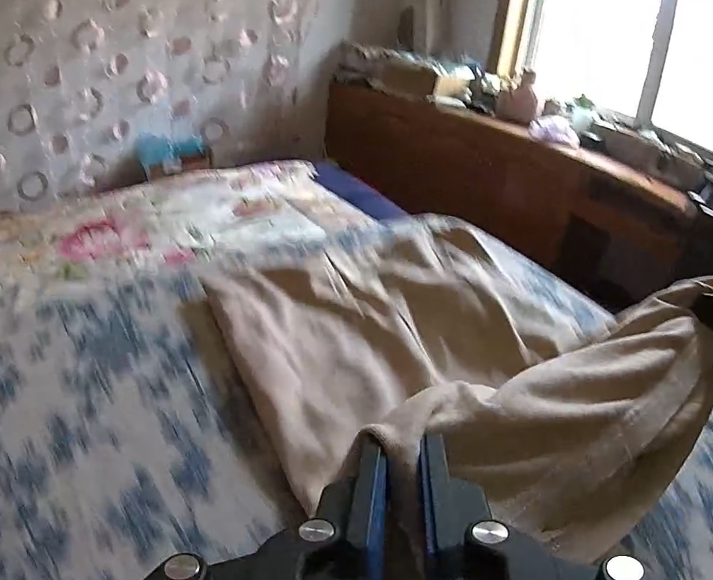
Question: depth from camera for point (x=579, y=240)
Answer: The range from the camera to point (x=579, y=240) is 134.6 cm.

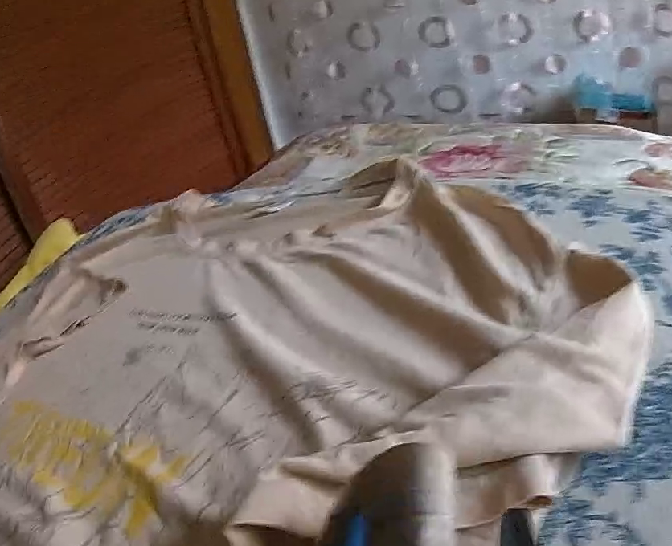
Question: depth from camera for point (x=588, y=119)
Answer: The range from the camera to point (x=588, y=119) is 163.7 cm.

